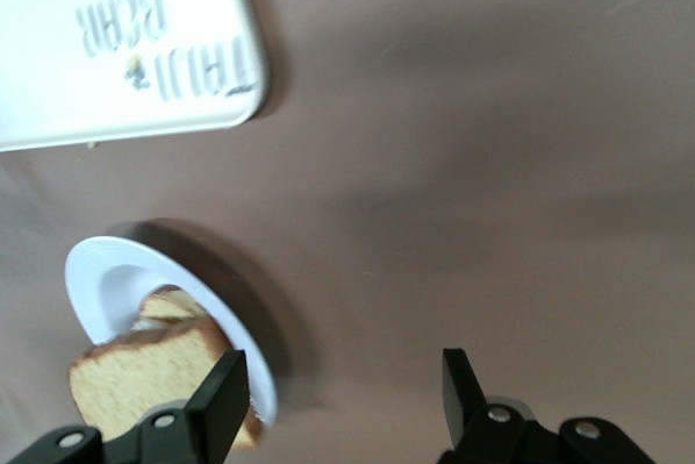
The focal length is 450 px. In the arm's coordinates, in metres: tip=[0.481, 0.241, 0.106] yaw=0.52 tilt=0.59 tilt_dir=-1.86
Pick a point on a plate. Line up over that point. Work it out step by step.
Plate: pixel (112, 271)
Going straight down, the gripper lands at: (437, 219)
Error right in the picture ≈ -0.266 m
Error up in the picture ≈ -0.098 m
Picture right, in the arm's axes = (cos(yaw), sin(yaw)) = (cos(0.52), sin(0.52)) = (0.868, 0.497)
Picture up, in the arm's axes = (-sin(yaw), cos(yaw)) = (-0.497, 0.868)
Move = error right × picture right + error up × picture up = -0.266 × (0.868, 0.497) + (-0.098) × (-0.497, 0.868) = (-0.182, -0.217) m
Goal = tip + move = (0.481, 0.241) + (-0.182, -0.217) = (0.299, 0.024) m
Distance to move = √((-0.182)² + (-0.217)²) = 0.283 m
Lined up before moving (within 0.02 m)? 0.283 ≥ 0.02, so no
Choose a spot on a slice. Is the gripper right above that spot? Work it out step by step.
Slice: pixel (133, 373)
Going straight down, the gripper lands at: (437, 219)
Error right in the picture ≈ -0.226 m
Error up in the picture ≈ -0.166 m
Picture right, in the arm's axes = (cos(yaw), sin(yaw)) = (cos(0.52), sin(0.52)) = (0.868, 0.497)
Picture up, in the arm's axes = (-sin(yaw), cos(yaw)) = (-0.497, 0.868)
Move = error right × picture right + error up × picture up = -0.226 × (0.868, 0.497) + (-0.166) × (-0.497, 0.868) = (-0.114, -0.256) m
Goal = tip + move = (0.481, 0.241) + (-0.114, -0.256) = (0.367, -0.015) m
Distance to move = √((-0.114)² + (-0.256)²) = 0.280 m
Lined up (within 0.02 m)? 0.280 ≥ 0.02, so no
